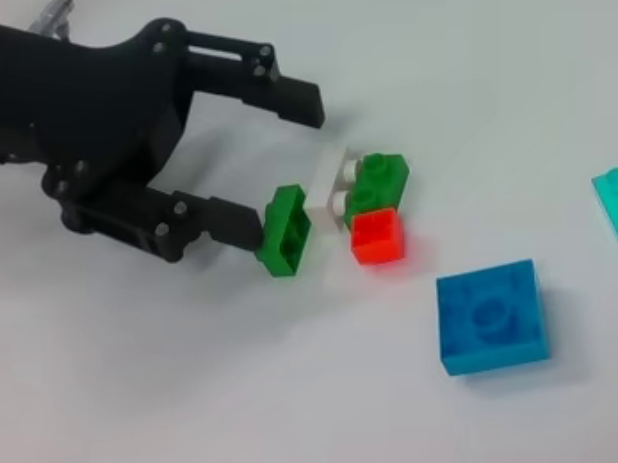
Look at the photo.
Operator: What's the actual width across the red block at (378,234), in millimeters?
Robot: I'd estimate 18 millimeters.
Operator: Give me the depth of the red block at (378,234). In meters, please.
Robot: The red block at (378,234) sits about 0.379 meters away.
